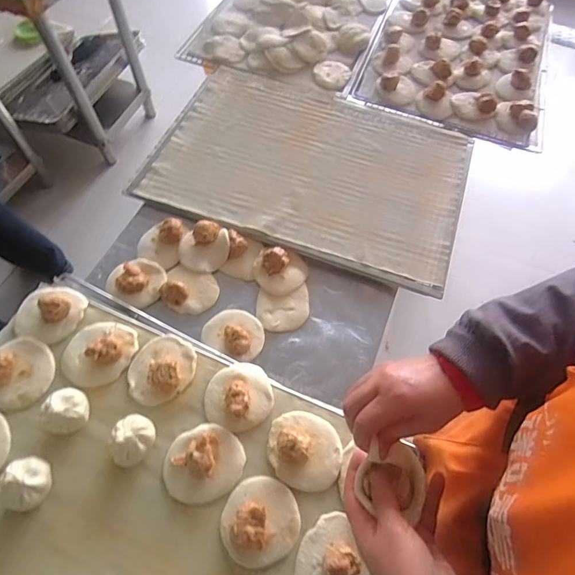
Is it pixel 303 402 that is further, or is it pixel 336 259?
pixel 336 259

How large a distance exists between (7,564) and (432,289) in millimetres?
665

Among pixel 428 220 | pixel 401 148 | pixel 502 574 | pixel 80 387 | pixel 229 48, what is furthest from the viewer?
pixel 229 48

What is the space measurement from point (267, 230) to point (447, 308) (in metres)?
1.151

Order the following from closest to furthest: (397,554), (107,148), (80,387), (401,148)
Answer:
(397,554), (80,387), (401,148), (107,148)

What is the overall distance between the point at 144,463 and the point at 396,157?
2.295ft

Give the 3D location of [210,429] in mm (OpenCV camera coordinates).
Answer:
(-97, 179, 544)

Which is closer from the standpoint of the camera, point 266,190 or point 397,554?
point 397,554

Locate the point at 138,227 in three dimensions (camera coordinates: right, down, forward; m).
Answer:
(-0.269, -0.111, 0.742)

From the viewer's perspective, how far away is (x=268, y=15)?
3.314ft

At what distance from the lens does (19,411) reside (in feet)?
1.831

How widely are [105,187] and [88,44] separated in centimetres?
66.4

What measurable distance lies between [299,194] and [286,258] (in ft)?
0.493

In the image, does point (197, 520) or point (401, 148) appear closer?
point (197, 520)

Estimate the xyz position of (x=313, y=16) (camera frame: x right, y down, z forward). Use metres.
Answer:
(0.068, -0.717, 1.027)

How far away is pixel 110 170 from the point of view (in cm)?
177.8

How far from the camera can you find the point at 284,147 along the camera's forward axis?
827 mm

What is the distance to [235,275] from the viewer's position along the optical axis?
711mm

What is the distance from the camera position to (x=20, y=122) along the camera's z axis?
4.834ft

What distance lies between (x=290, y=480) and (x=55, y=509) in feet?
0.933

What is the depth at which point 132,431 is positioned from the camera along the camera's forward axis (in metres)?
0.521

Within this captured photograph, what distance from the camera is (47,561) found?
50.1 centimetres

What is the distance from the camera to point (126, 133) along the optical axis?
1897 millimetres
